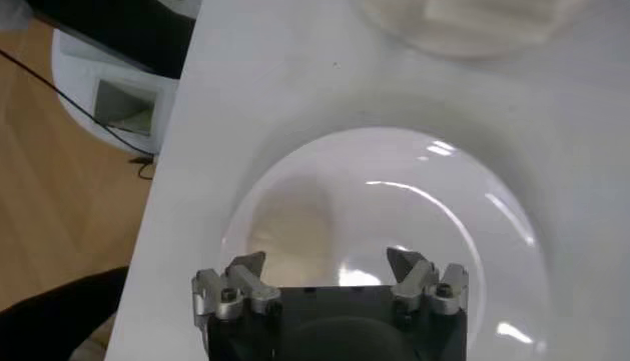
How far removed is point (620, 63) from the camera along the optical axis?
33.4cm

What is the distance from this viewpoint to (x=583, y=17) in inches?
13.38

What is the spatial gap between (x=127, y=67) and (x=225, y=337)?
96.1 cm

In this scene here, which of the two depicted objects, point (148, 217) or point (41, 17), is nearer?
point (148, 217)

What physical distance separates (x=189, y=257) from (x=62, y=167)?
3.739 feet

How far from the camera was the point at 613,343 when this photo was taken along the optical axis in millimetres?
315

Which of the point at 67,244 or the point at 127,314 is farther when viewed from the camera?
the point at 67,244

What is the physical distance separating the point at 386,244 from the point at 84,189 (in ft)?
3.99

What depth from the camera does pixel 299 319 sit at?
13.8 centimetres

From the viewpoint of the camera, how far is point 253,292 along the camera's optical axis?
151 mm

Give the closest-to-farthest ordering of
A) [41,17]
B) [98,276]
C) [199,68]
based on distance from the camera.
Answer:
[199,68] → [41,17] → [98,276]

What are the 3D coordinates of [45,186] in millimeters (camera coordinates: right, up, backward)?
(-963, -22, -1177)

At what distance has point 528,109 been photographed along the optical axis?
336 mm

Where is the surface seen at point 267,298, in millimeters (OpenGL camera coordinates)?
(-21, -53, -146)

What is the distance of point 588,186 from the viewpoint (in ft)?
1.07

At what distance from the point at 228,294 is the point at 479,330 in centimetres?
28.1

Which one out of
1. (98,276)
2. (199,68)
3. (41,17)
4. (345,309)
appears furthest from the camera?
(98,276)

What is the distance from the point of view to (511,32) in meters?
0.33

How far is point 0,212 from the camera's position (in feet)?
3.89

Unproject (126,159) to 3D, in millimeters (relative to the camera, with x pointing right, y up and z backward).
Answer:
(-659, 73, -1156)

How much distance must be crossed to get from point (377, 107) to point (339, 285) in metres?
0.19

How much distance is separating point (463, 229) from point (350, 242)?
11.2cm
